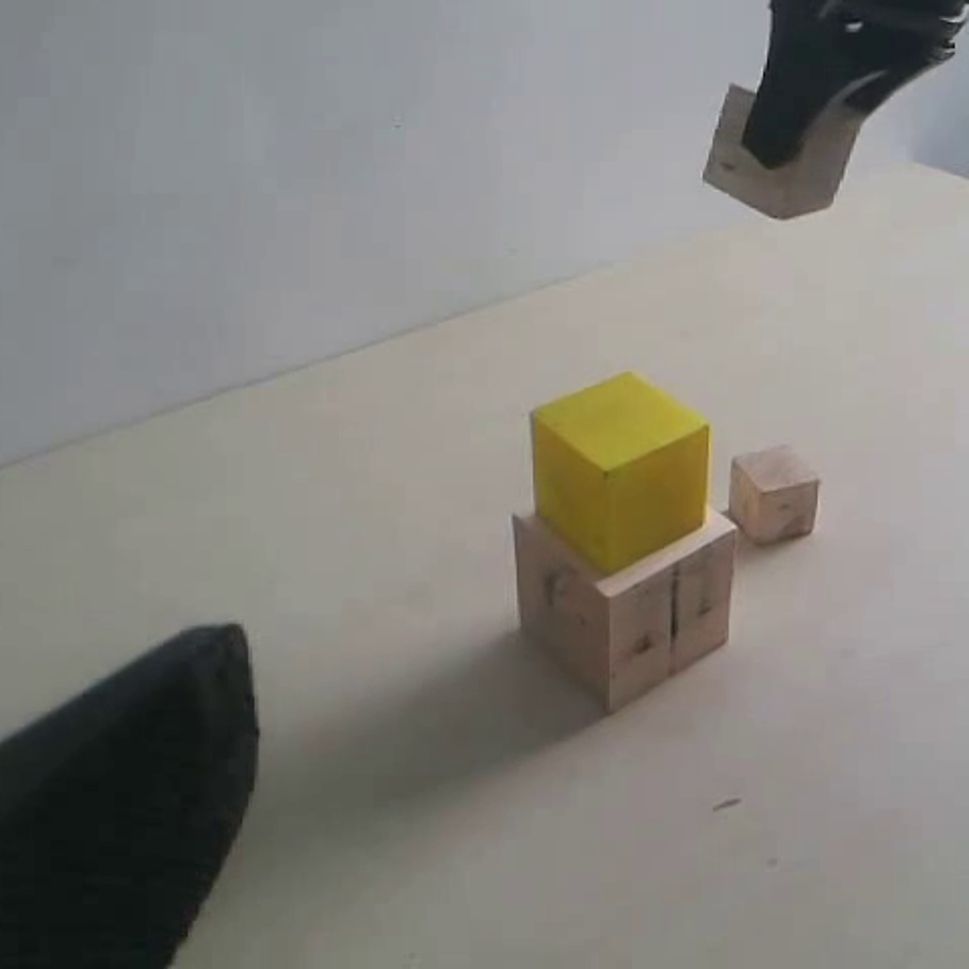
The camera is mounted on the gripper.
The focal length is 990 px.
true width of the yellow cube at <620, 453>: 92 millimetres
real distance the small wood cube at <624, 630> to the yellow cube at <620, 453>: 88 millimetres
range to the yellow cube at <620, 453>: 428 millimetres
